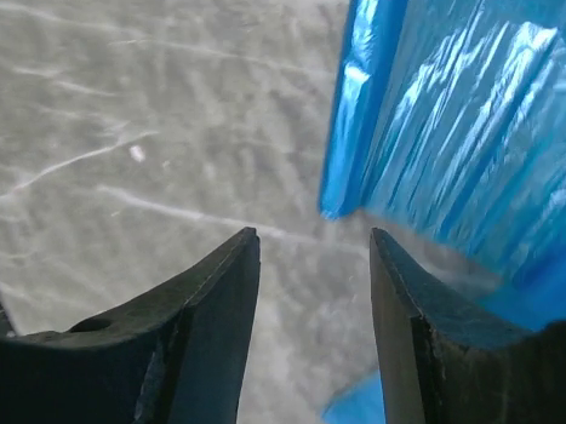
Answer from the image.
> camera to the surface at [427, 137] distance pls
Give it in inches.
7.2 inches
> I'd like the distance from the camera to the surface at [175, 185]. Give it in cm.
23.4 centimeters
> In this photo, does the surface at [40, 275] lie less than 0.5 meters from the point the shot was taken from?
yes
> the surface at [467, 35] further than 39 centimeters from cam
no
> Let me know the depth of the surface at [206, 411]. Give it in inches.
3.8 inches
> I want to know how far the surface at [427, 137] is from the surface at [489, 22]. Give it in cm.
4.8 centimeters
